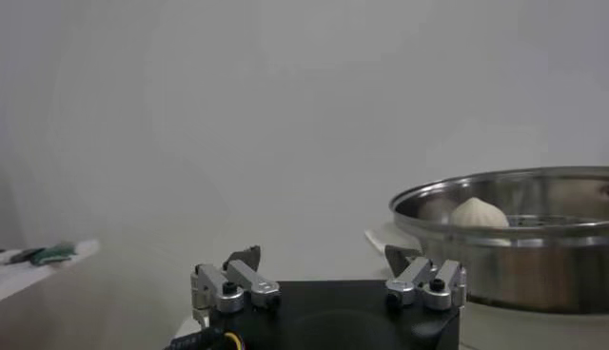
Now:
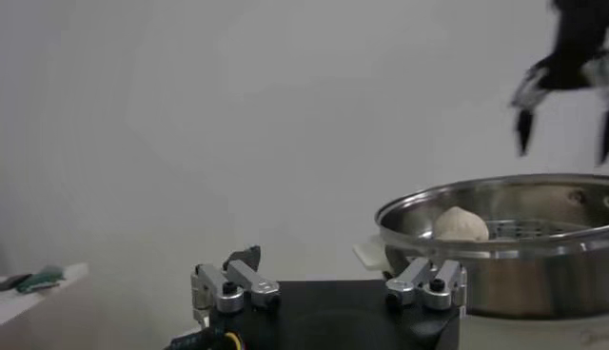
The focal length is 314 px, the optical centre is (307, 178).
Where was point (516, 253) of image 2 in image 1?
[540, 242]
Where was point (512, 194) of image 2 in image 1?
[536, 188]
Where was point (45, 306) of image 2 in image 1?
[56, 278]
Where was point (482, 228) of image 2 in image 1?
[503, 221]
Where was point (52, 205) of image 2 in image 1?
[69, 183]
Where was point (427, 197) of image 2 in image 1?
[445, 187]
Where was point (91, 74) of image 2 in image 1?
[109, 53]
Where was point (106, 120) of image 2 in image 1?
[122, 99]
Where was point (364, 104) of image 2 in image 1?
[382, 91]
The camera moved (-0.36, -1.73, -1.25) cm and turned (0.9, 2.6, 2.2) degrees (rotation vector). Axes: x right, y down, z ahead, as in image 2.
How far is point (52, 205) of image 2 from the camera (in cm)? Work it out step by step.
Same point in image 1: (69, 183)
Lens distortion: small
Without the rotation = (69, 183) rotated by (-0.9, -2.6, -2.2) degrees = (46, 198)
Disparity in y = 198 − 205 = -7 px, too small to triangulate
Depth ≈ 64.3 cm
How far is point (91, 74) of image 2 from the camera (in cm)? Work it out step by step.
Same point in image 1: (109, 53)
Lens distortion: small
Without the rotation = (109, 53) rotated by (-0.9, -2.6, -2.2) degrees = (85, 63)
Disparity in y = 63 − 74 = -11 px
Pixels from centre = 63 − 178 = -115 px
Depth = (focal length × move down − pixels from centre × move ahead) ÷ disparity = (314 × (-1.73) − (-115) × (-1.25)) ÷ (-11) = (-543.22 − 143.75) ÷ (-11) = -686.97 ÷ (-11) = 62.5 cm
